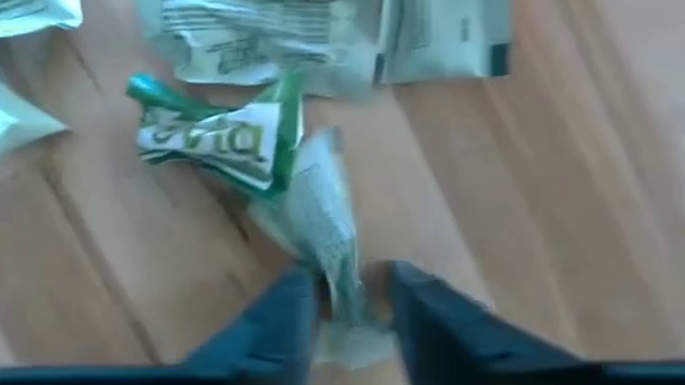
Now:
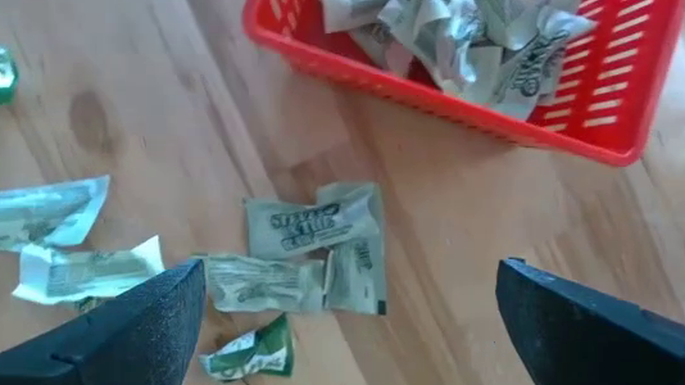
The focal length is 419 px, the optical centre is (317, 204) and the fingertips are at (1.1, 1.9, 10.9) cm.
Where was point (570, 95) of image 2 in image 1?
out of view
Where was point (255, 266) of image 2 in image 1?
out of view
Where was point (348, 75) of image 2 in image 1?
out of view
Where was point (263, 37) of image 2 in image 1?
out of view
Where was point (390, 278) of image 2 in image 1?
[515, 2]
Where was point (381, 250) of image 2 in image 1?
out of view
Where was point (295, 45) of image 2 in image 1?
out of view
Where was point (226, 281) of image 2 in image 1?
[191, 24]
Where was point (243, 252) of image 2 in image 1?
out of view
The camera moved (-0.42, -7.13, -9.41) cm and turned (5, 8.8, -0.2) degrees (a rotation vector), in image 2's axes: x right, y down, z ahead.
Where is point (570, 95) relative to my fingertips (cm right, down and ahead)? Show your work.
In image 1: out of view, so can't triangulate
Depth ≈ 18.8 cm
Right of the camera = (x - centre x) · depth / focal length = (570 - 317) · 18.8 / 419 = 11.4 cm
Down from the camera = (y - centre y) · depth / focal length = (95 - 204) · 18.8 / 419 = -4.9 cm
From the fingertips = (right, down, depth) - fingertips = (11.4, -4.9, 18.8) - (1.1, 1.9, 10.9) = (10.3, -6.8, 7.9) cm
Between the fingers? no
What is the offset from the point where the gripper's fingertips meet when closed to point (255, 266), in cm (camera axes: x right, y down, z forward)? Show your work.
In image 1: out of view, so can't triangulate
Depth ≈ 19.7 cm
Right of the camera = (x - centre x) · depth / focal length = (255 - 317) · 19.7 / 419 = -2.9 cm
Down from the camera = (y - centre y) · depth / focal length = (266 - 204) · 19.7 / 419 = 2.9 cm
From the fingertips = (right, down, depth) - fingertips = (-2.9, 2.9, 19.7) - (1.1, 1.9, 10.9) = (-4.0, 1.0, 8.8) cm
Between the fingers? no
